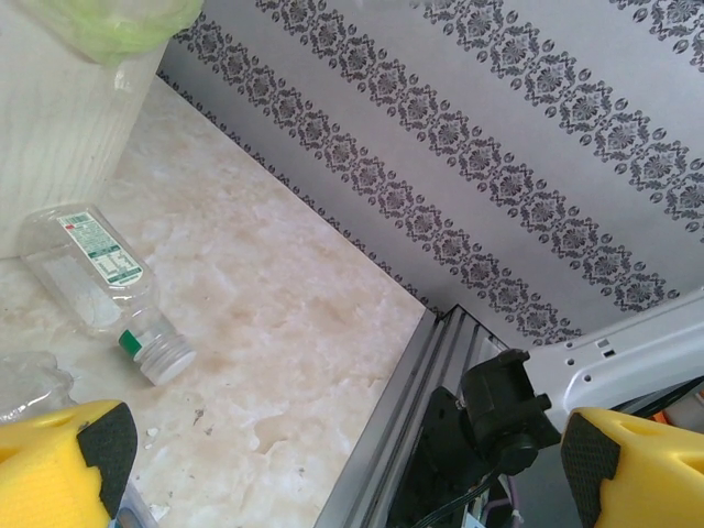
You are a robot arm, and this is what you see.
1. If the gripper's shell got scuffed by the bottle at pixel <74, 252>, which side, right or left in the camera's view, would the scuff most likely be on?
left
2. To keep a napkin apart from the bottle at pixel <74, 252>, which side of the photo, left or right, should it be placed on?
right
